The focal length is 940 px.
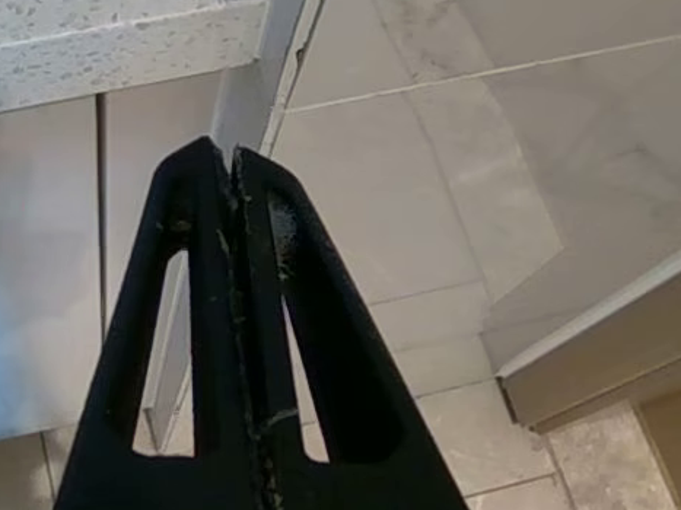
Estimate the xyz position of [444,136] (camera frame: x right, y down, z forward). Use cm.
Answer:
(4.5, -5.5, 45.1)

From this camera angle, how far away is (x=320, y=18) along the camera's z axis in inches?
12.34

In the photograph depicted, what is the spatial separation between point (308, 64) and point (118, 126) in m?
0.104

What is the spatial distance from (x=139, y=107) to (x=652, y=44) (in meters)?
0.217

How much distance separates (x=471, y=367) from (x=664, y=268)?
0.268m

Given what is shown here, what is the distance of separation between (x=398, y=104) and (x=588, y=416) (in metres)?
0.729

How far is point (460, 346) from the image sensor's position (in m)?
0.924

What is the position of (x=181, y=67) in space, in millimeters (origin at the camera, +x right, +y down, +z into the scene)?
(-57, -67, 333)

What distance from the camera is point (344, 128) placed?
407 millimetres

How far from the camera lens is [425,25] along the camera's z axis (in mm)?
346

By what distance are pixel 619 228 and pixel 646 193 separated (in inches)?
2.30

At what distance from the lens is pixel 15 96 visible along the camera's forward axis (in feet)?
1.040

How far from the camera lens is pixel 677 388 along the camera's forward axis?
38.47 inches

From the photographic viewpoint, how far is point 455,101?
0.419 metres

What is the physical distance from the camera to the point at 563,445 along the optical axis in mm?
1126

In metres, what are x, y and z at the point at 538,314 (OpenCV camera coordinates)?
(0.168, 0.052, 0.887)

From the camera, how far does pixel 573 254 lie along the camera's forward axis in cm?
72.3
